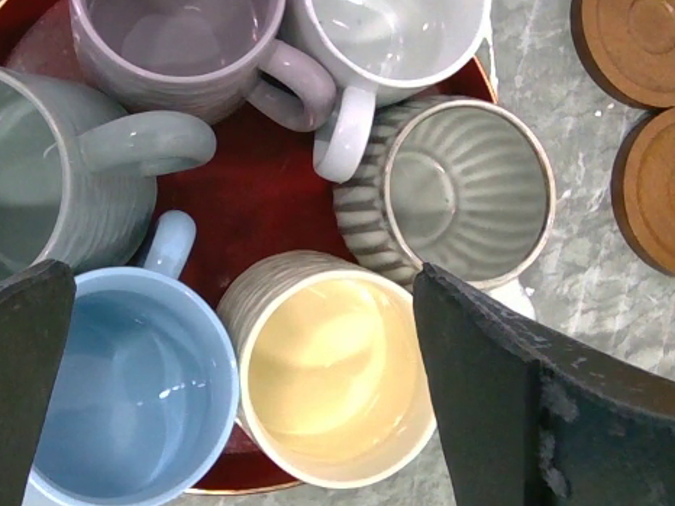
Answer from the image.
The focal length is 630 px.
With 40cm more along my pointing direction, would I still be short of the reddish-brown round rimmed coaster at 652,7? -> No
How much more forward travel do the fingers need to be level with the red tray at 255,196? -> About 13.9cm
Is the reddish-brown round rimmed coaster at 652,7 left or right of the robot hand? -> Right
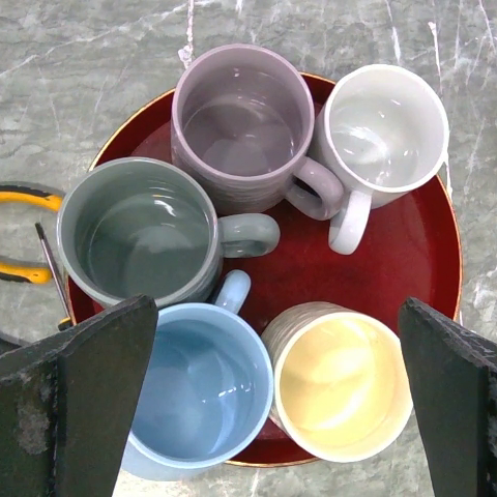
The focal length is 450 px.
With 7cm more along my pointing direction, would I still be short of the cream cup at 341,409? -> No
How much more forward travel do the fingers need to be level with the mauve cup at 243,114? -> About 22.9cm
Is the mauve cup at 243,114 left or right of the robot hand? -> Left
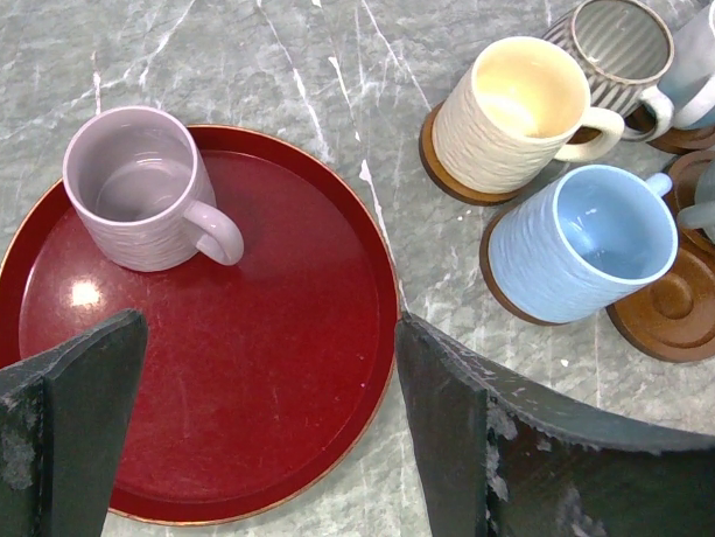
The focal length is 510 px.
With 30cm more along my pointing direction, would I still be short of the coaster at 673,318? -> No
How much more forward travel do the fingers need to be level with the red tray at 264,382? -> About 8.9cm
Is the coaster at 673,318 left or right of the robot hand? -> Right
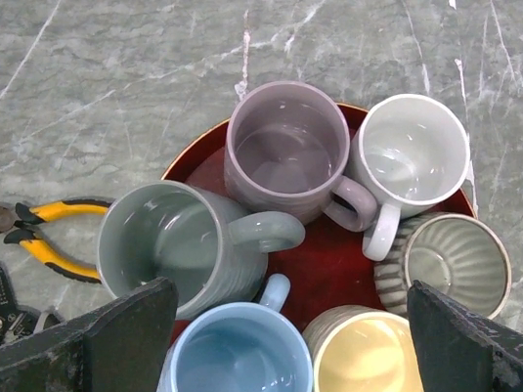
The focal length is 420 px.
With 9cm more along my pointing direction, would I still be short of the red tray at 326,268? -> Yes
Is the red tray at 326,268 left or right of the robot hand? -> Right
